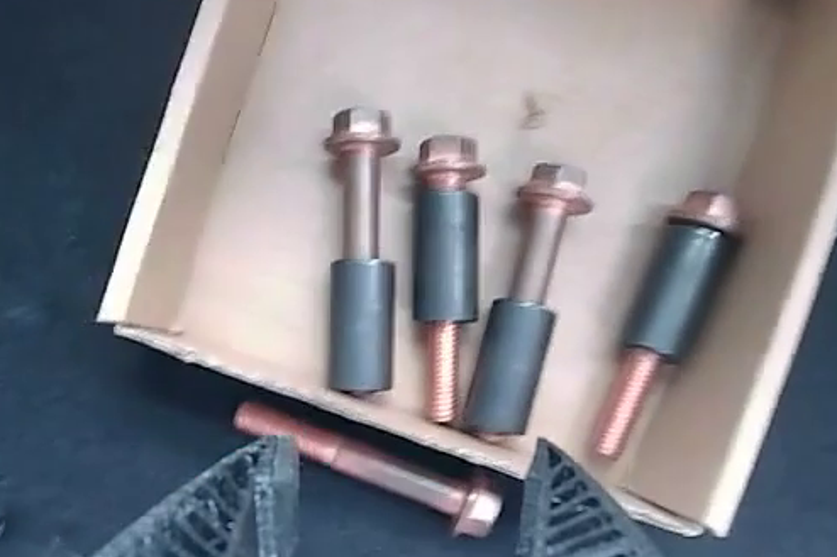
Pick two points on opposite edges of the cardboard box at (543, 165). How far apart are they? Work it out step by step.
Physical size: about 14.9 cm
Endpoints: (188, 47), (825, 259)
Apparent size = sqrt((825 - 188)^2 + (259 - 47)^2) = 671 px
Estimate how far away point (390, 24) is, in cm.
20.8
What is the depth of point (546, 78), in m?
0.21
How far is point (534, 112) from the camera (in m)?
0.21
